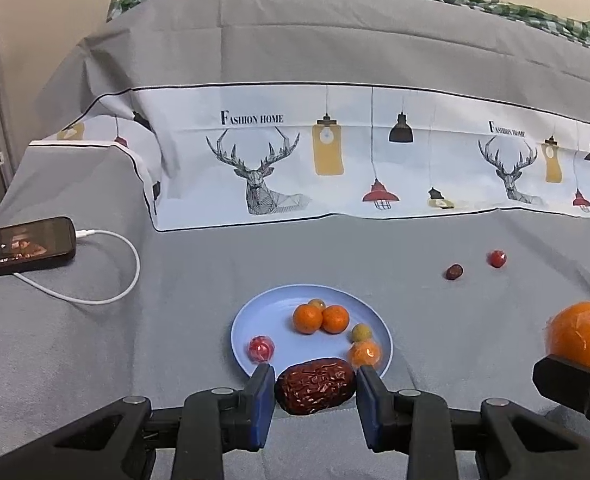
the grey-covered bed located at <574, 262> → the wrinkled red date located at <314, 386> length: 75.9 cm
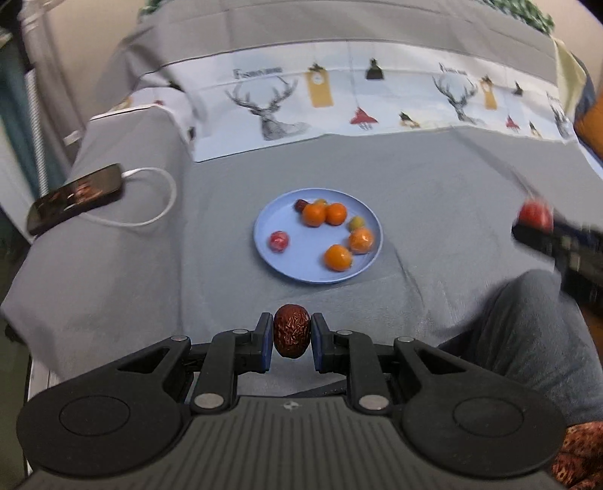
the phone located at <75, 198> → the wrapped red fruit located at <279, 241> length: 30.7 cm
